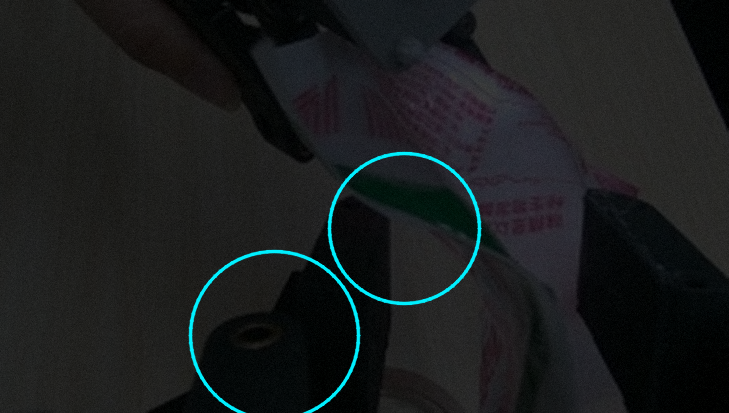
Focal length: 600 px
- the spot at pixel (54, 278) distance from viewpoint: 26 centimeters
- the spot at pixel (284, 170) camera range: 33 centimeters
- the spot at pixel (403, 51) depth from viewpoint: 13 centimeters
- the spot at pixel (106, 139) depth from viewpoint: 30 centimeters
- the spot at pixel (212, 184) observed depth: 31 centimeters
